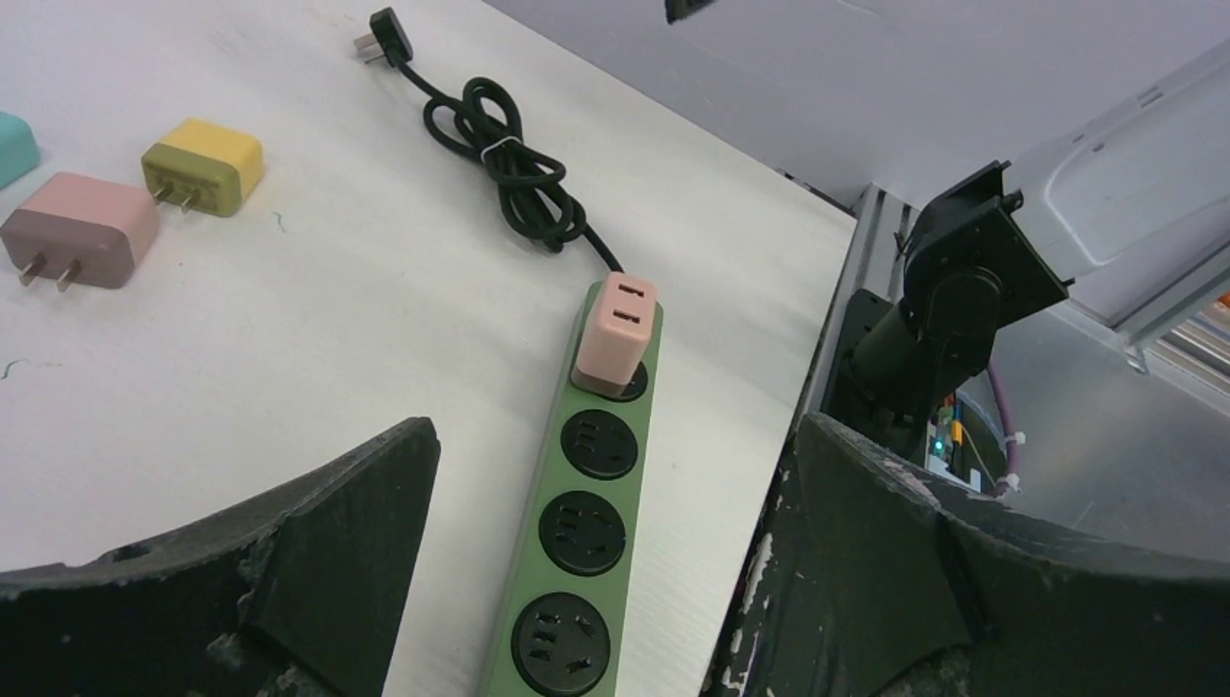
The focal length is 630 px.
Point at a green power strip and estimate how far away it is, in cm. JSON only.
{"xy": [553, 654], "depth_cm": 22.2}
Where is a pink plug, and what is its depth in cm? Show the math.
Location: (617, 334)
Opposite edges: (598, 392), (636, 277)
Size in the image = sqrt((636 - 598)**2 + (392 - 277)**2) = 121 px
Physical size ~ 5.7 cm
Distance = focal length * physical size / size in the image = 630 * 5.7 / 121 = 29.7 cm
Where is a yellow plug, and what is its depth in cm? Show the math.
Location: (202, 166)
Opposite edges: (189, 208), (215, 125)
Size in the image = sqrt((215 - 189)**2 + (208 - 125)**2) = 87 px
Physical size ~ 4.8 cm
Distance = focal length * physical size / size in the image = 630 * 4.8 / 87 = 34.8 cm
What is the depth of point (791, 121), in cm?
64.9
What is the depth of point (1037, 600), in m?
0.064
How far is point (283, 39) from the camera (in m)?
0.457
